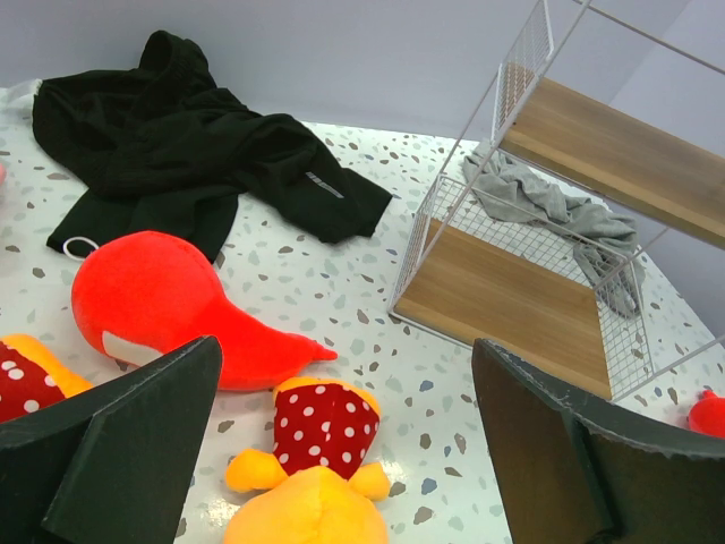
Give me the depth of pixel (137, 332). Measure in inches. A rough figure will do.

13

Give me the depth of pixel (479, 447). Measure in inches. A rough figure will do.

18

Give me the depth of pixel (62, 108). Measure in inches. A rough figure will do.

20

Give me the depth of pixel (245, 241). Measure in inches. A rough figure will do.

20

